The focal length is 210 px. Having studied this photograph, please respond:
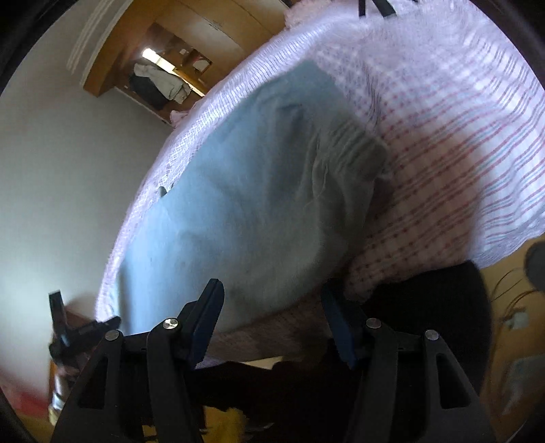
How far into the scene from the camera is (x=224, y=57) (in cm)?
194.6

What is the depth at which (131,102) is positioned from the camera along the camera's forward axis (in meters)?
2.399

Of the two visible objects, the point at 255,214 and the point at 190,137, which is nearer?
the point at 255,214

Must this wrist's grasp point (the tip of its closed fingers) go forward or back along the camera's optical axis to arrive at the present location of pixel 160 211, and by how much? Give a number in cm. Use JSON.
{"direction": "forward", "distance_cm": 13.0}

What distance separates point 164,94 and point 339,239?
3.272m

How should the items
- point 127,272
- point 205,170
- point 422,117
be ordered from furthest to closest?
point 127,272
point 205,170
point 422,117

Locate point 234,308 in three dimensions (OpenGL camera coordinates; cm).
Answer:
(-2.6, -5.6, -13.4)

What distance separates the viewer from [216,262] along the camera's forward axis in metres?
0.154

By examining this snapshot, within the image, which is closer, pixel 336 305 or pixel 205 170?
pixel 336 305

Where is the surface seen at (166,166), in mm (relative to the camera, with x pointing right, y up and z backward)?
(-277, 157, -479)

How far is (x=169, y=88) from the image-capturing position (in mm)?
2179

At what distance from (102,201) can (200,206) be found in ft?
7.141

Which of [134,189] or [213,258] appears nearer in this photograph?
[213,258]

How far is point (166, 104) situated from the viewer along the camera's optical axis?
244.7 centimetres

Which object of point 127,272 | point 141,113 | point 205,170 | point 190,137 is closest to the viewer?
point 205,170

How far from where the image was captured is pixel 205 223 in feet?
0.571

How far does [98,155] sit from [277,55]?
2.484 m

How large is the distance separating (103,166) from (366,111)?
2.610m

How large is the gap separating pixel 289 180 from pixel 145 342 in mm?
110

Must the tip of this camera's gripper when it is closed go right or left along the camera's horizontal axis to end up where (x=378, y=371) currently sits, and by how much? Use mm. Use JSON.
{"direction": "right", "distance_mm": 31}

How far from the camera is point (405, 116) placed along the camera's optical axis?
7.7 cm

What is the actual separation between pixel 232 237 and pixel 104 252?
77.65 inches

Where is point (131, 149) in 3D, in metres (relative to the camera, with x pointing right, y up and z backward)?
(-1.852, 1.019, -2.153)

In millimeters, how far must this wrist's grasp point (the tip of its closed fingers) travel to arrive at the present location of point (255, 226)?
39

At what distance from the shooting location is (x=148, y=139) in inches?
97.87

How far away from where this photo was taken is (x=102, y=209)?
5.094 ft

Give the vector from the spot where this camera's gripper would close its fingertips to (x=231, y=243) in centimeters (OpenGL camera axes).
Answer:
(-3.1, 2.5, -1.8)
